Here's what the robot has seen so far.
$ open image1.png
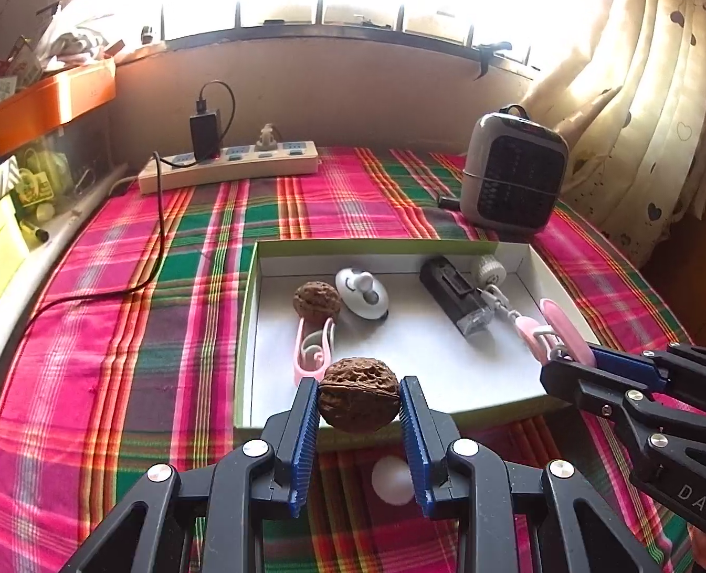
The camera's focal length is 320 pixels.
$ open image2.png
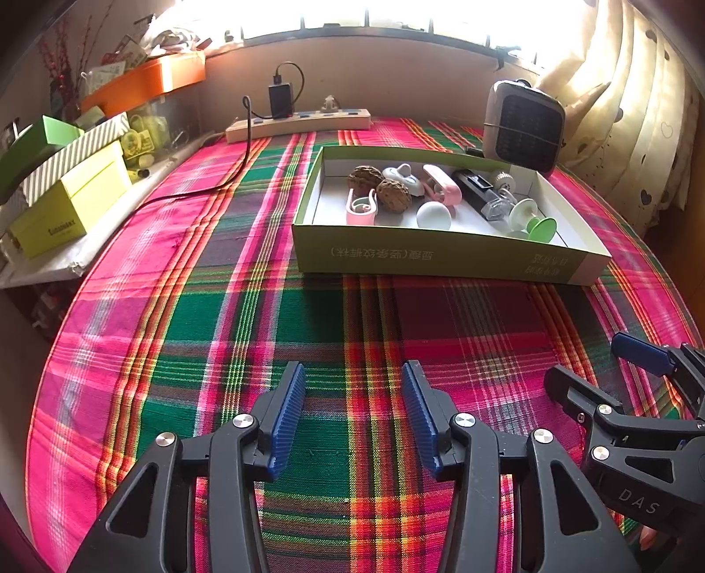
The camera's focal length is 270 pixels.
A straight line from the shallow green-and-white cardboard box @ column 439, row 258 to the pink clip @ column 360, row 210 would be 3.0 in long.
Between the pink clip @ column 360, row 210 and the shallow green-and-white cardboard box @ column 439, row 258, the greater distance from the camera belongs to the pink clip.
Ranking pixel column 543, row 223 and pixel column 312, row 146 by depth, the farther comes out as pixel column 312, row 146.
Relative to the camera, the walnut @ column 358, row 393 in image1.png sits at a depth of 4.1 in.
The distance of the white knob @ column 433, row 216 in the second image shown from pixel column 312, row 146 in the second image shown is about 9.8 in.
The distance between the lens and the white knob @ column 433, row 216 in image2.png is 7.0 in.
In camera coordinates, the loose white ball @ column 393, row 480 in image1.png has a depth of 5.1 in.
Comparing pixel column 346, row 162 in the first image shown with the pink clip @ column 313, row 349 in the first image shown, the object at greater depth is pixel column 346, row 162 in the first image shown.
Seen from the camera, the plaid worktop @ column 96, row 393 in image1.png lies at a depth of 6.3 in.
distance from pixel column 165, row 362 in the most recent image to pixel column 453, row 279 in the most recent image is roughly 7.3 in
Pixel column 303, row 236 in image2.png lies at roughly 5.7 in from the camera.
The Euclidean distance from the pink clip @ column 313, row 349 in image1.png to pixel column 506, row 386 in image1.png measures 5.2 in.
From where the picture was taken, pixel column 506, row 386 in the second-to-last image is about 7.7 in away.
